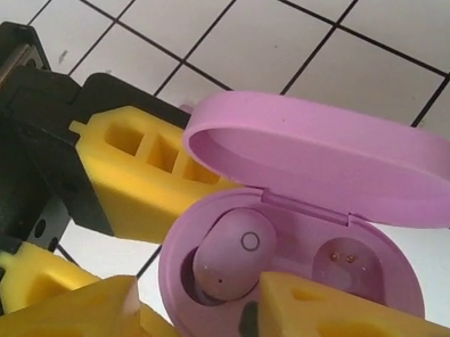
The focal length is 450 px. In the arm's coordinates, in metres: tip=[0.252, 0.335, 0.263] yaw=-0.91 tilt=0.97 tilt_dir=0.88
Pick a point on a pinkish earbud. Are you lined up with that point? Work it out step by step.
Pinkish earbud: at (226, 261)
Going straight down, the gripper lands at: (209, 301)
Error right in the image ≈ 0.005 m
Error up in the image ≈ 0.008 m
Image right, in the arm's axes = (cos(yaw), sin(yaw)) = (cos(-0.91), sin(-0.91)) = (0.614, -0.790)
Image up, in the arm's axes = (-sin(yaw), cos(yaw)) = (0.790, 0.614)
Move = error right · image right + error up · image up = 0.005 · (0.614, -0.790) + 0.008 · (0.790, 0.614) = (0.009, 0.001) m
Goal = tip + move = (0.252, 0.335) + (0.009, 0.001) = (0.261, 0.336) m
Length of the move = √(0.009² + 0.001²) = 0.009 m
Lined up (within 0.02 m)? 0.009 < 0.02, so yes
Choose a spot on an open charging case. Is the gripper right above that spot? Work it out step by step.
Open charging case: at (391, 293)
Going straight down, the gripper lands at: (209, 301)
Error right in the image ≈ 0.038 m
Error up in the image ≈ 0.001 m
Image right, in the arm's axes = (cos(yaw), sin(yaw)) = (cos(-0.91), sin(-0.91)) = (0.614, -0.790)
Image up, in the arm's axes = (-sin(yaw), cos(yaw)) = (0.790, 0.614)
Move = error right · image right + error up · image up = 0.038 · (0.614, -0.790) + 0.001 · (0.790, 0.614) = (0.024, -0.029) m
Goal = tip + move = (0.252, 0.335) + (0.024, -0.029) = (0.276, 0.306) m
Length of the move = √(0.024² + (-0.029)²) = 0.038 m
Lined up (within 0.02 m)? 0.038 ≥ 0.02, so no
